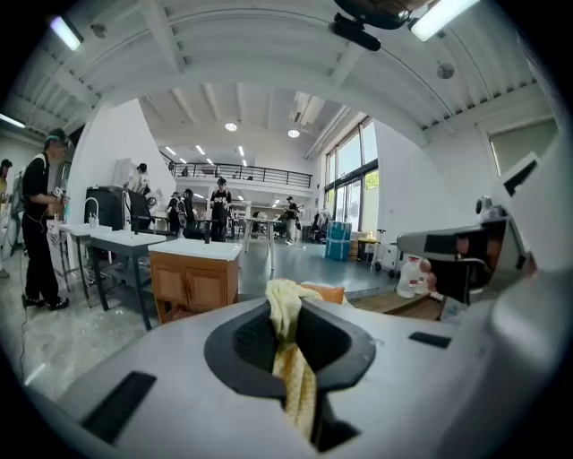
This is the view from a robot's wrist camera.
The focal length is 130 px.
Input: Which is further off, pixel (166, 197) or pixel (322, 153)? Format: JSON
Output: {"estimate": "pixel (322, 153)"}
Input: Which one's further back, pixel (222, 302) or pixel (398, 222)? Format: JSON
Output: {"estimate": "pixel (398, 222)"}
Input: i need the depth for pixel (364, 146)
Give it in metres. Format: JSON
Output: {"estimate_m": 3.80}
